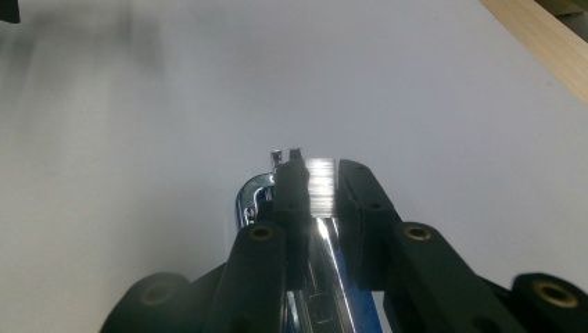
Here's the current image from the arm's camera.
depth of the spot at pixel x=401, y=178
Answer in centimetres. 18.2 cm.
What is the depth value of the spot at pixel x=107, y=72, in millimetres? 233 mm.
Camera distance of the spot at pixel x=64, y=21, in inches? 10.7 in.
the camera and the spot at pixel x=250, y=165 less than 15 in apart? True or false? True.
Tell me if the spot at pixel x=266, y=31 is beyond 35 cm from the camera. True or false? False.
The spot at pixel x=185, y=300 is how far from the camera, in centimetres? 5.5 cm.
